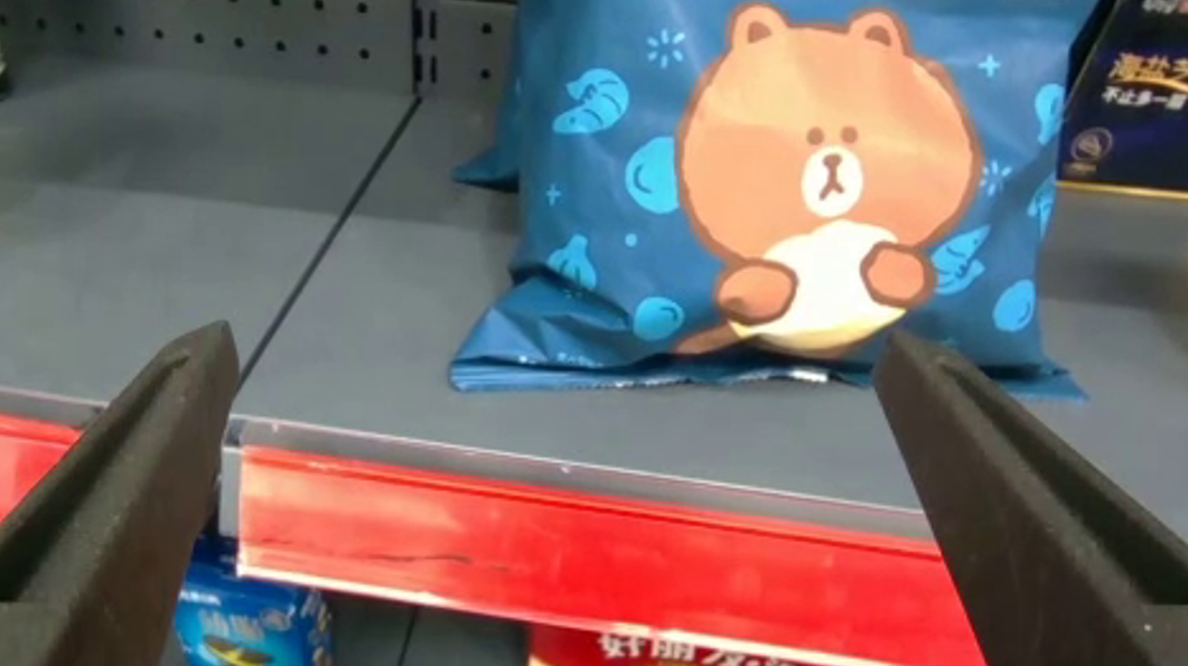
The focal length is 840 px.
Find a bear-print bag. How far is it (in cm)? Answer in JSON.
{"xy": [779, 123], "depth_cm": 20.9}
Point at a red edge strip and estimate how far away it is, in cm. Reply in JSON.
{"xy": [566, 557], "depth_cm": 23.1}
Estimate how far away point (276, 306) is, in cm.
27.8
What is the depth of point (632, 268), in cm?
22.0
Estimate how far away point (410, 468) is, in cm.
23.3
